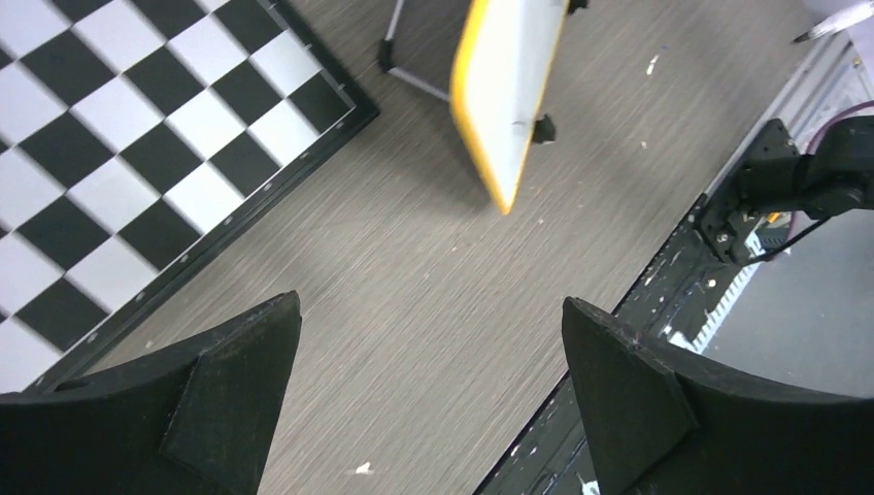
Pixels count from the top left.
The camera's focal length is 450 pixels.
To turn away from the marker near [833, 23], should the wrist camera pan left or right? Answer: Left.
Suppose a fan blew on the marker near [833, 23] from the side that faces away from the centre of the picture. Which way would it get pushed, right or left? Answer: Left.
